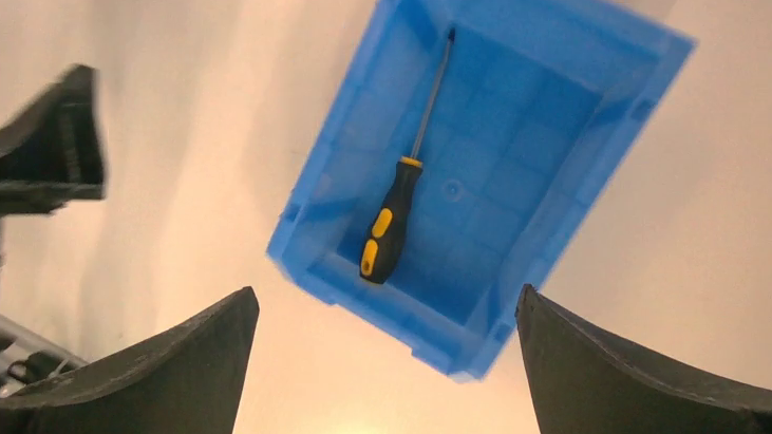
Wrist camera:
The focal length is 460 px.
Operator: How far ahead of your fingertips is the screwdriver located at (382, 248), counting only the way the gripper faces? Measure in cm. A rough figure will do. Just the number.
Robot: 14
